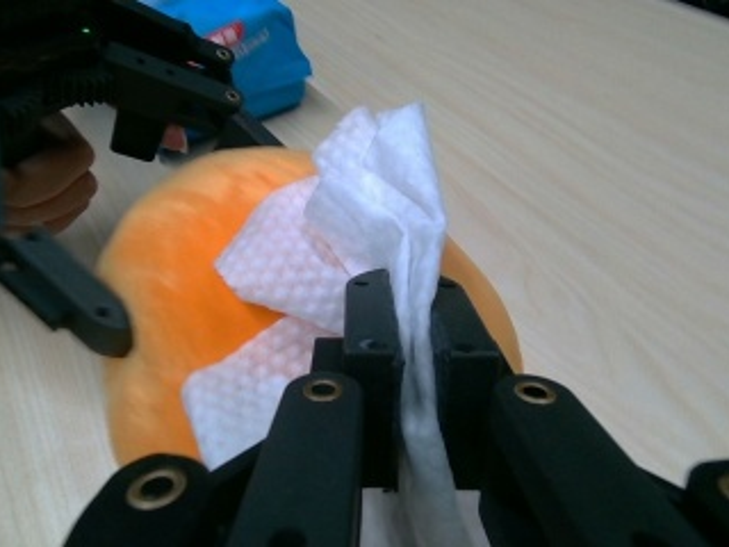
the surface at (538, 308) depth (millimetres):
235
the white textured wipe at (370, 206) z distance from camera (millimetres):
112
the surface at (588, 217) distance from viewpoint (millimetres):
274
lens-to-surface at (28, 178) distance (millimetres):
184
measured depth of the surface at (572, 317) (millimetres):
232
camera-to-surface at (313, 274) distance (millimetres):
118
the surface at (137, 238) vs the surface at (680, 386) nearer:
surface at (137, 238)
real distance the white textured wipe at (370, 206) to the surface at (572, 317) (millimetres):
157
